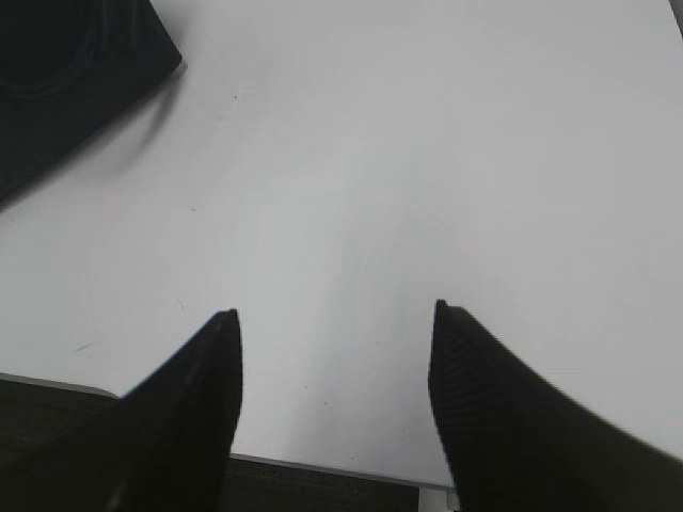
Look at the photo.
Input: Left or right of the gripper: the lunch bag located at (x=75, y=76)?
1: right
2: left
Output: 2
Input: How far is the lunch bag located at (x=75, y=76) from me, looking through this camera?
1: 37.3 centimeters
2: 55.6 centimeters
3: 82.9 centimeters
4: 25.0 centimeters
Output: 1
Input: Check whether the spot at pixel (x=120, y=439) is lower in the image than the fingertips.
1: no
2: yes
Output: 2
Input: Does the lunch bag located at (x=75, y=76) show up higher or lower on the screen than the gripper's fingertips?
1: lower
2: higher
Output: 2
